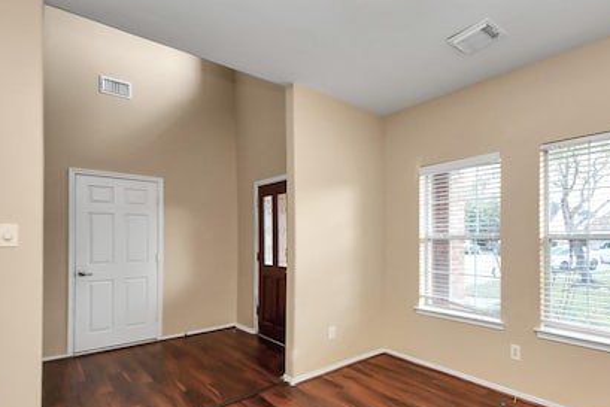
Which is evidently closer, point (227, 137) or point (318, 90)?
point (318, 90)

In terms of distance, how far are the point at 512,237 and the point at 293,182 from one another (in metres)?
1.90

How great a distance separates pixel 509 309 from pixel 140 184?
4289mm

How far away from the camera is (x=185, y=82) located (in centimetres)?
506

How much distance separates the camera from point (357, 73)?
2.89 metres

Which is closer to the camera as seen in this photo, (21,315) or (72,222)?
(21,315)

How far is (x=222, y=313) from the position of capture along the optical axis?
4969mm

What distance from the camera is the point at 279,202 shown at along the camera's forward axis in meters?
4.38

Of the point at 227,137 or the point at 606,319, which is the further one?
the point at 227,137

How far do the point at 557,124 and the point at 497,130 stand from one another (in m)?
0.46

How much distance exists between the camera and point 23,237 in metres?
2.14

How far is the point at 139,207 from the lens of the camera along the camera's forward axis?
4.62 meters

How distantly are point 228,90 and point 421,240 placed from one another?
357cm

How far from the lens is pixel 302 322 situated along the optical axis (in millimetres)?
3049

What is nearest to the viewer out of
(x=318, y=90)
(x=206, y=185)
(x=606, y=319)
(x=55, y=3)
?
(x=606, y=319)

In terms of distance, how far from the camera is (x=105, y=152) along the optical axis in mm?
4508

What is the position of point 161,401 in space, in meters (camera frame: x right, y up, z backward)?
(-1.06, -1.55, -2.80)

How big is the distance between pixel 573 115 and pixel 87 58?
4.92 meters

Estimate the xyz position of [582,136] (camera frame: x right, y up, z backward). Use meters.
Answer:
(1.93, 0.47, -2.12)

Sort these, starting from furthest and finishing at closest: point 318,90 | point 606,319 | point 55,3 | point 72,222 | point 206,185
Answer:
1. point 206,185
2. point 72,222
3. point 318,90
4. point 55,3
5. point 606,319

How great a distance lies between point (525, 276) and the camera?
2360mm

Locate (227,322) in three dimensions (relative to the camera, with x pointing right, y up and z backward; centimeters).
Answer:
(-101, -170, -499)

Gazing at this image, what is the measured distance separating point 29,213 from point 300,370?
7.07 feet
